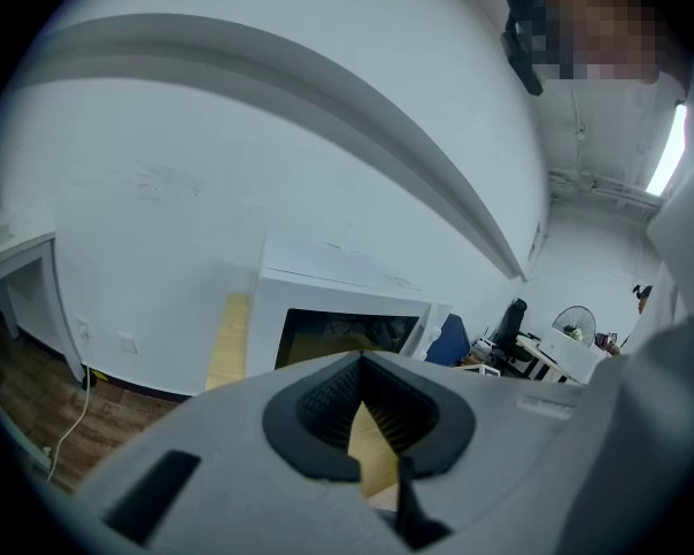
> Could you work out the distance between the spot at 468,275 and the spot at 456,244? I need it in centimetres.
roughly 39.0 cm
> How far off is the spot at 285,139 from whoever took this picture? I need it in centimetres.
roughly 44.5 cm
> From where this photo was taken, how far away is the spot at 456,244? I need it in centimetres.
roughly 99.3 cm
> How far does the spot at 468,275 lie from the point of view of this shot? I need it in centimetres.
roughly 120.7 cm
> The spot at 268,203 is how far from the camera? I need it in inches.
roughly 20.0 in
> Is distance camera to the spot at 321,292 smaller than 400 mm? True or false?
true
